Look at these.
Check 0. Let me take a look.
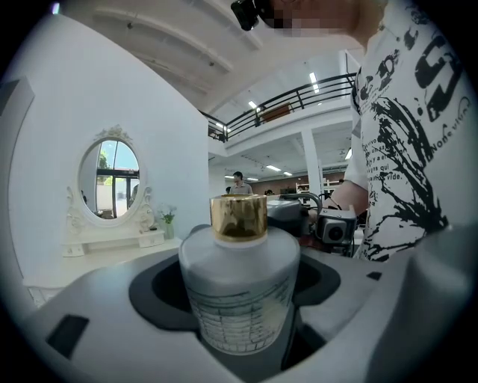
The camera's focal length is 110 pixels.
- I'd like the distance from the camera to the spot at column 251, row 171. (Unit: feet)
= 15.7
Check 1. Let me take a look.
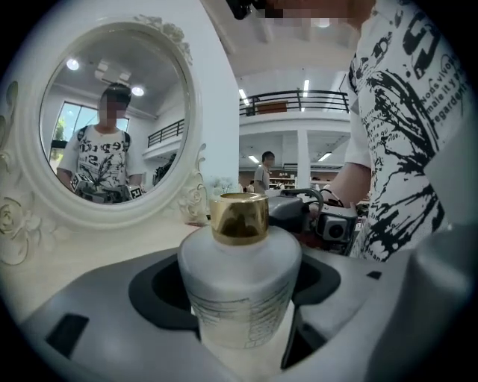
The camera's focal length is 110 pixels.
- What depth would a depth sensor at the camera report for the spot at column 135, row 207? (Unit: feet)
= 0.7
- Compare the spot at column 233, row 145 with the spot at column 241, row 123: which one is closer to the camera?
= spot at column 233, row 145
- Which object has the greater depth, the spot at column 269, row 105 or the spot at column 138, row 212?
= spot at column 269, row 105
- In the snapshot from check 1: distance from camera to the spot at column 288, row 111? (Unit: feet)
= 8.6
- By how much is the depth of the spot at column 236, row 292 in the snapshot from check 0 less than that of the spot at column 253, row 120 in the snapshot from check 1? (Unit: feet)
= 8.9
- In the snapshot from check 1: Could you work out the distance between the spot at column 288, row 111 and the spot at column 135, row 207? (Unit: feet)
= 12.1
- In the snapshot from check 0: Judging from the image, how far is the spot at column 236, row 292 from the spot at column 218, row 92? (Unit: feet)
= 16.7
